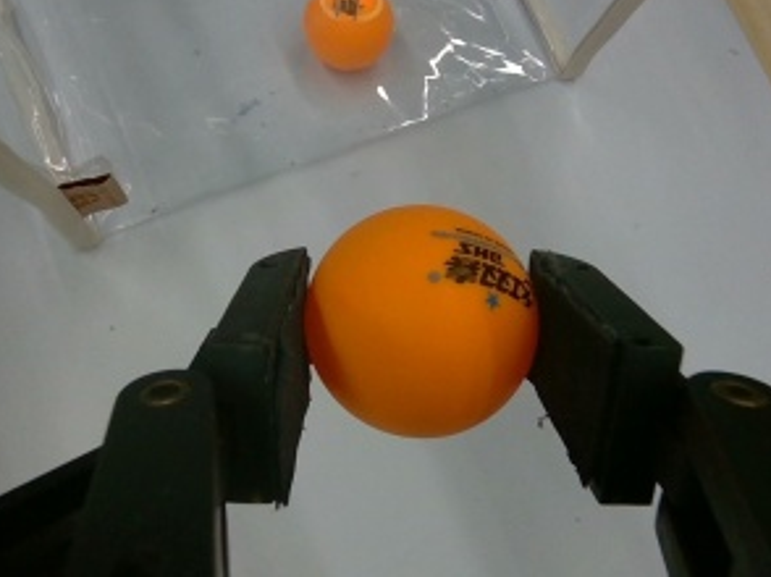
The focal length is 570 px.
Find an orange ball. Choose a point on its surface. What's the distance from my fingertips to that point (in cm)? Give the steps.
Where the fingertips would meet: pixel (416, 294), depth ~ 11.2 cm
Orange ball: pixel (347, 17), depth ~ 24.0 cm
Forward = object depth - fingertip depth = 24.0 - 11.2 = 12.8 cm
Right of the fingertips ~ -1.9 cm
Down from the fingertips ~ -10.9 cm
Straight-line distance = sqrt(forward**2 + right**2 + down**2) = sqrt(12.8**2 + (-1.9)**2 + (-10.9)**2) = 16.9 cm
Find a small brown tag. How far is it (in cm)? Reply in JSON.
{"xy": [95, 192], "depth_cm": 20.3}
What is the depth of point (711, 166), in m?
0.287
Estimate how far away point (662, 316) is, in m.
0.268
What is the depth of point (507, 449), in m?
0.247
